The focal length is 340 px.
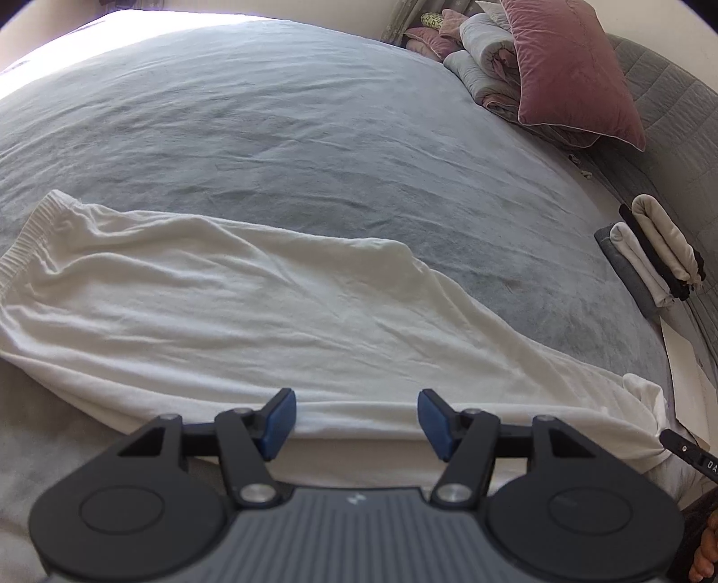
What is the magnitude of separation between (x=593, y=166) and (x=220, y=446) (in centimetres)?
130.1

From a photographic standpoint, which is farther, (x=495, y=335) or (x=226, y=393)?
(x=495, y=335)

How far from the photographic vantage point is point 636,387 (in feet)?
0.92

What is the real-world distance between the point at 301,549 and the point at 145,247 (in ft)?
0.70

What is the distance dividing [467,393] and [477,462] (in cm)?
15.2

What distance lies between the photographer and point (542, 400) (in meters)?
0.24

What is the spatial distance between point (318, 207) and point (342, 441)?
19.7 cm

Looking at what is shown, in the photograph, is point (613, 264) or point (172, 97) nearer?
point (172, 97)

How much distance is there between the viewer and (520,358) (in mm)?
252

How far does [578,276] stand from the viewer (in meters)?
0.39

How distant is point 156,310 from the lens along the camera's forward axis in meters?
0.17

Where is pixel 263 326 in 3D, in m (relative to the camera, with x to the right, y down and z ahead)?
(-0.055, 0.006, 0.193)

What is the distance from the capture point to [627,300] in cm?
43.0

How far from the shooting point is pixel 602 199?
0.71 meters

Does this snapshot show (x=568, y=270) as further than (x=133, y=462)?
Yes

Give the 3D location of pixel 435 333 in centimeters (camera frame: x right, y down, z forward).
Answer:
(5.6, 1.2, 23.3)

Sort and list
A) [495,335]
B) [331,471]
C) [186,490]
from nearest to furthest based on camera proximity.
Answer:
[186,490]
[331,471]
[495,335]

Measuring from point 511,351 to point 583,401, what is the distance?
0.10 m

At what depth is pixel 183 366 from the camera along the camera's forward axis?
0.530 ft

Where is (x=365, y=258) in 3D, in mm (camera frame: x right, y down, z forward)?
(6, -41, 240)

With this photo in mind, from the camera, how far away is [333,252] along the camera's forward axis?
0.775 feet

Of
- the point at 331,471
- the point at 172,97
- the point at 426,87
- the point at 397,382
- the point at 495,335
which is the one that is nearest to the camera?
the point at 331,471

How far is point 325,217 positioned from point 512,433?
23.2 centimetres
